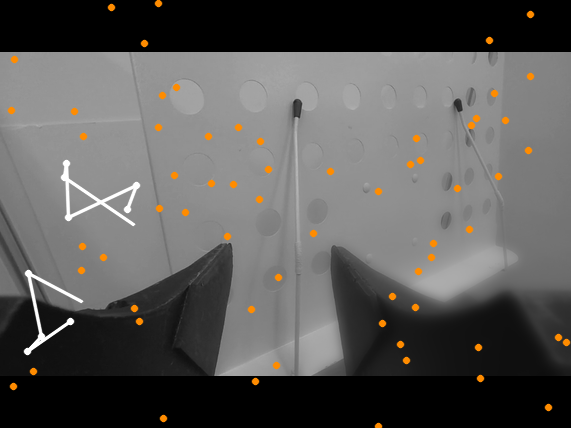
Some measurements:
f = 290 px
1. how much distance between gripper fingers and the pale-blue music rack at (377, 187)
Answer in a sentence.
That's about 13.9 centimetres.
